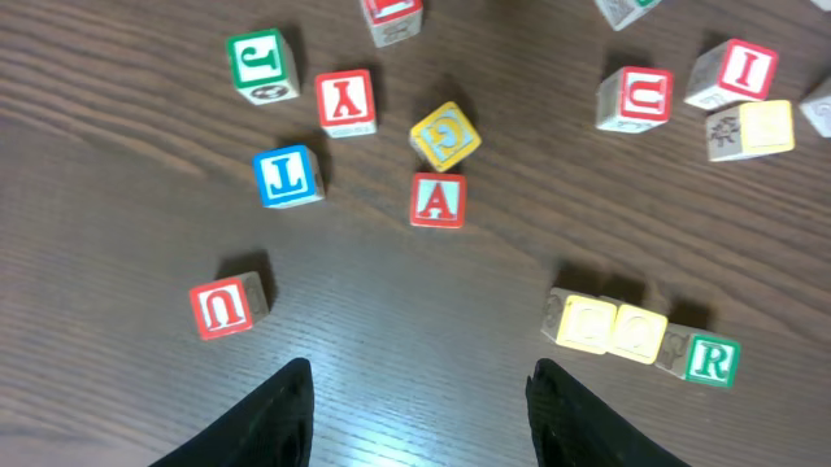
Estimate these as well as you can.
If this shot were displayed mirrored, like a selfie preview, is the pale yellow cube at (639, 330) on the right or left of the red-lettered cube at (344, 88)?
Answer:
left
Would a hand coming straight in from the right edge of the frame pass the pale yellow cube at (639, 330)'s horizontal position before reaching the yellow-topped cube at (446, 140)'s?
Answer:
yes
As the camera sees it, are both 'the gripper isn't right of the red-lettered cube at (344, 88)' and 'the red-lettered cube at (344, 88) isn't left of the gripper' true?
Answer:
no
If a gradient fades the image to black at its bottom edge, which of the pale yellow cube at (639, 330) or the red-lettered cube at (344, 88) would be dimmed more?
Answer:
the pale yellow cube
